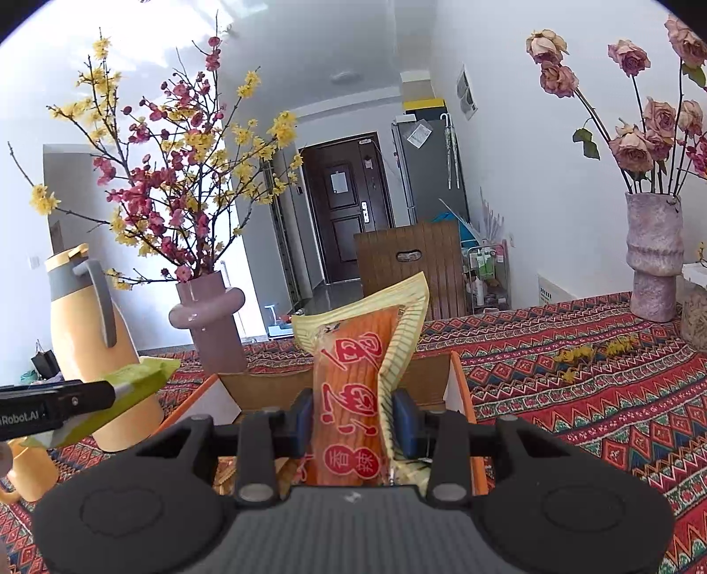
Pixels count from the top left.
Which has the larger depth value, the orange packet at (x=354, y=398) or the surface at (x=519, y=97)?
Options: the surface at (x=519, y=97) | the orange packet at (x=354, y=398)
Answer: the surface at (x=519, y=97)
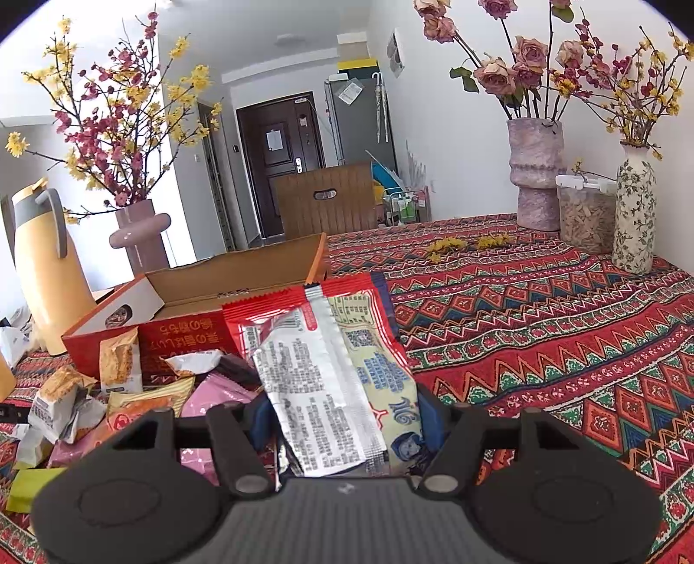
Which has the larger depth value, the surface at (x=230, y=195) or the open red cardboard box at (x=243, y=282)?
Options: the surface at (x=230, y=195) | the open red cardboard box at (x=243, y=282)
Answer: the surface at (x=230, y=195)
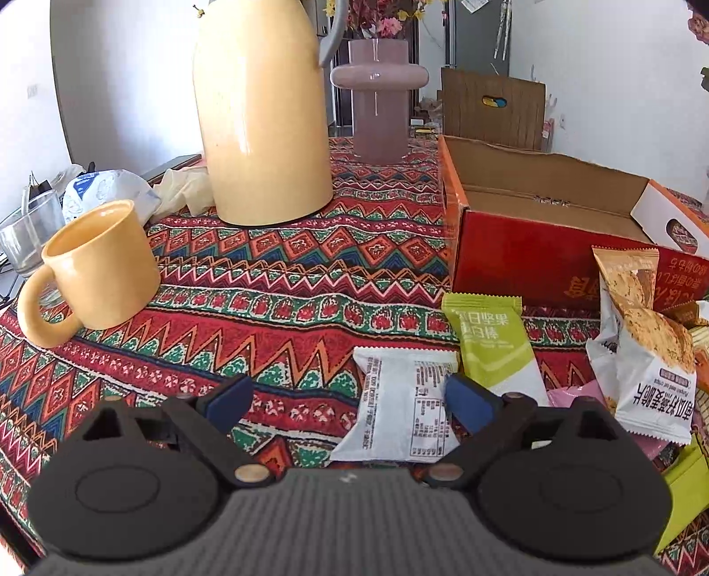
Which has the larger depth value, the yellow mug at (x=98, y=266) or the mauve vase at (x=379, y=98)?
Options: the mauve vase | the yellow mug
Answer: the mauve vase
